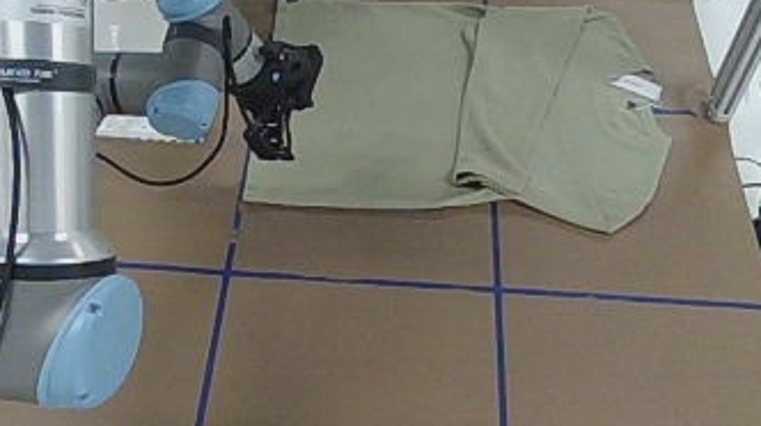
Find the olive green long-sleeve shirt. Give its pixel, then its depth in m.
(553, 108), 1.453 m
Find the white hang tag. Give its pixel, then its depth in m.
(629, 81), 1.487 m
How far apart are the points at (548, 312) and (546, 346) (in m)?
0.059
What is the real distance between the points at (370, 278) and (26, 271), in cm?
65.0
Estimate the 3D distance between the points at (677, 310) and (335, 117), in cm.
63.0
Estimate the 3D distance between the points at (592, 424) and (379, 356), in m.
0.297
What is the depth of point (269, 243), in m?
1.283
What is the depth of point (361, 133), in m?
1.416
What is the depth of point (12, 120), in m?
0.660
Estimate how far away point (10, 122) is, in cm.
66.1
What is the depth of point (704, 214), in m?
1.318
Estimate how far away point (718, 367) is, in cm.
115.9
